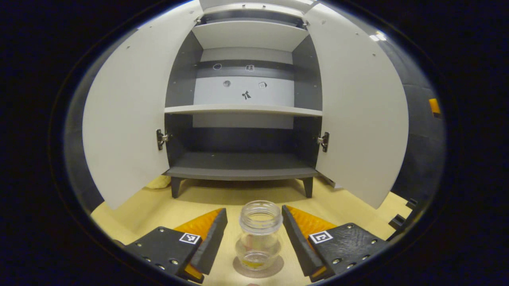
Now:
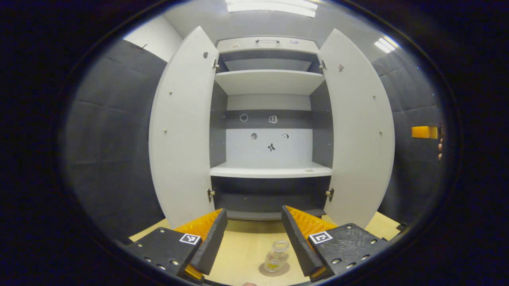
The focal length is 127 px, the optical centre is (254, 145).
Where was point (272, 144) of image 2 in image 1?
[247, 92]
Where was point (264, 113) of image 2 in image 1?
[240, 62]
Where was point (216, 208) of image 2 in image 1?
[171, 164]
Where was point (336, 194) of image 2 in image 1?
[331, 142]
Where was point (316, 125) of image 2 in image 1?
[298, 78]
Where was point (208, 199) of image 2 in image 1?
[157, 145]
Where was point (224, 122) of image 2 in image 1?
[195, 71]
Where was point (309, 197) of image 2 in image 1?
[295, 156]
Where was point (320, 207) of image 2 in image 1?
[310, 166]
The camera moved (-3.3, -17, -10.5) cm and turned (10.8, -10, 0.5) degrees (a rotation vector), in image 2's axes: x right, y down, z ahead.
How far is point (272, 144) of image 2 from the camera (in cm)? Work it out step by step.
Same point in image 1: (247, 92)
Lens distortion: too large to triangulate
Estimated depth ≈ 74.9 cm
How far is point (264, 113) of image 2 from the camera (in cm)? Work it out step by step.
Same point in image 1: (240, 62)
Lens distortion: too large to triangulate
Estimated depth ≈ 73.7 cm
